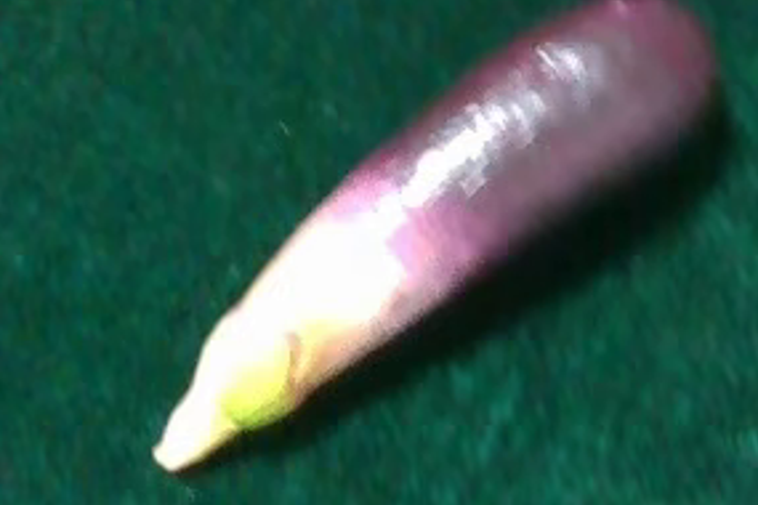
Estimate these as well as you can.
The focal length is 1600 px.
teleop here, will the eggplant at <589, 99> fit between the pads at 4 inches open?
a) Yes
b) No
a) Yes
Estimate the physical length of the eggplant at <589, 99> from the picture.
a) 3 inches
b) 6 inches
b) 6 inches
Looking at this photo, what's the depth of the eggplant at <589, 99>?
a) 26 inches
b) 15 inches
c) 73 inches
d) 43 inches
b) 15 inches
